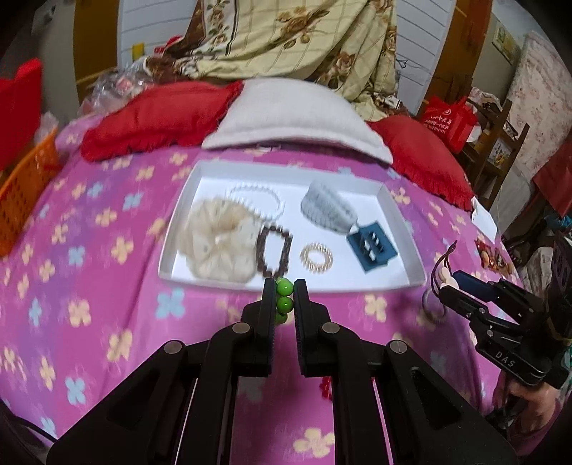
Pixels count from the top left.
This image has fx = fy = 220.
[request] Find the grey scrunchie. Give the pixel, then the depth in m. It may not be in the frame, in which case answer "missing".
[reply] (326, 211), 0.298 m
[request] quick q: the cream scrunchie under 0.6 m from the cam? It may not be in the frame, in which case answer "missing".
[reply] yep
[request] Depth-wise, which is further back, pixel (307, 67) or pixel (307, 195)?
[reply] pixel (307, 67)
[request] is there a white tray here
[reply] yep
